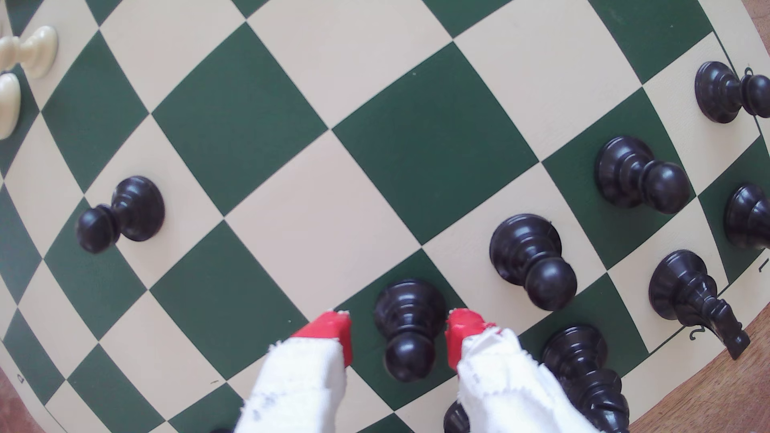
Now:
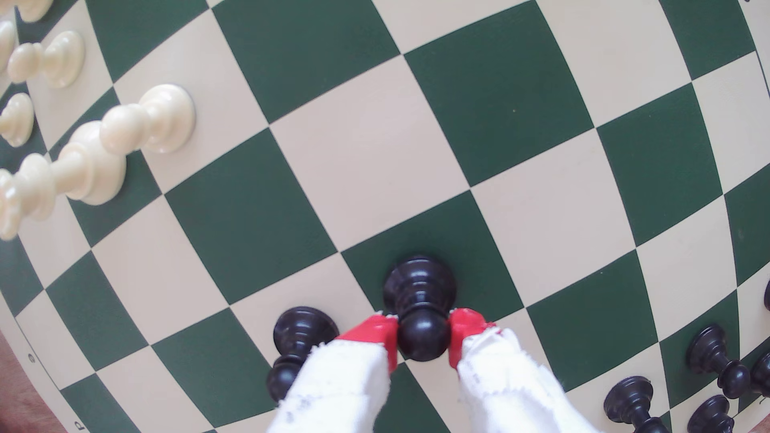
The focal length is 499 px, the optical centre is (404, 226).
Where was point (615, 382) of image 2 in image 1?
[496, 224]
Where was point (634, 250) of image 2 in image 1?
[451, 43]
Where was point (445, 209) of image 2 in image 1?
[227, 46]
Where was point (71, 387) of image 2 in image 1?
[7, 333]
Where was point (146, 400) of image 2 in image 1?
[50, 324]
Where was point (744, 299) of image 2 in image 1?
[663, 102]
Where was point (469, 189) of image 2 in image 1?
[245, 21]
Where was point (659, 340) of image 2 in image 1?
[541, 160]
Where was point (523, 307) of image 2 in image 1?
[329, 129]
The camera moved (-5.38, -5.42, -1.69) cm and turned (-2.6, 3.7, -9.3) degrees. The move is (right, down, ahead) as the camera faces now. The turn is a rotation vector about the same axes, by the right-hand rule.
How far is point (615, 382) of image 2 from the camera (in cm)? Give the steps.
Match in image 1: (496, 224)
Lens distortion: too large to triangulate
Depth by eye ≈ 14.1 cm
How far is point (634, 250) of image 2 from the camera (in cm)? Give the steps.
Match in image 1: (451, 43)
Lens distortion: too large to triangulate
Depth by eye ≈ 12.7 cm
